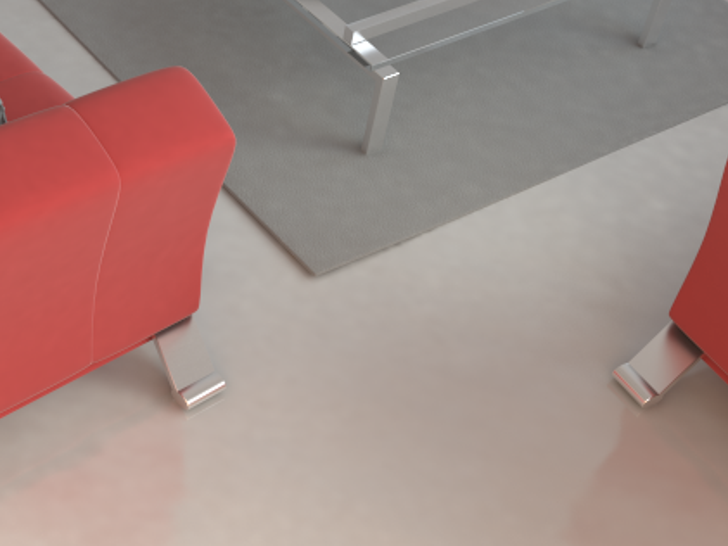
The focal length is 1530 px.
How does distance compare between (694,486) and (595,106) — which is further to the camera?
(595,106)

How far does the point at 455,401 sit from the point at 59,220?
1037 millimetres

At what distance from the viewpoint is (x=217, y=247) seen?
3.39 meters

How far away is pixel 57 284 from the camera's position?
2.64 metres

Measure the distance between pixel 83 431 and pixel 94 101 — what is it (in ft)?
2.33

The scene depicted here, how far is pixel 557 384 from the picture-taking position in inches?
129

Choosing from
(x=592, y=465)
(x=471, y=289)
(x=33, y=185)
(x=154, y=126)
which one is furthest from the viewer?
(x=471, y=289)

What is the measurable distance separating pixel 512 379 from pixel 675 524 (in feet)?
1.45

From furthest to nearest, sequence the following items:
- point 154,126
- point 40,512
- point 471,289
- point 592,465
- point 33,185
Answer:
point 471,289 > point 592,465 > point 40,512 > point 154,126 > point 33,185

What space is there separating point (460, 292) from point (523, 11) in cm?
75

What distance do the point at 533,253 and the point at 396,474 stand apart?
0.76 metres

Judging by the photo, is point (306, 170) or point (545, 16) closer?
point (306, 170)

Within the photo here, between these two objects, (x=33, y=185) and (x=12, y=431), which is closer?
(x=33, y=185)

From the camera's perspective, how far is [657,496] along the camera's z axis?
3.09m

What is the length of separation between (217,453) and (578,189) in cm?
124

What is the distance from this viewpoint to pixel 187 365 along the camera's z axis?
304cm

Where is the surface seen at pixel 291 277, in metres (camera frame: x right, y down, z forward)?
(-0.16, 0.01, 3.36)

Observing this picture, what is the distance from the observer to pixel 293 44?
3975 mm

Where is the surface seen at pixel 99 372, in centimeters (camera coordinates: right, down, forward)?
(-53, 20, 306)

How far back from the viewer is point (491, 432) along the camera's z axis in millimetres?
3133

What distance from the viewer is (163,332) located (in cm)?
301

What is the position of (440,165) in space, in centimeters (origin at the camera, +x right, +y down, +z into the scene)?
(18, -26, 372)

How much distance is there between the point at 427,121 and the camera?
12.6 ft
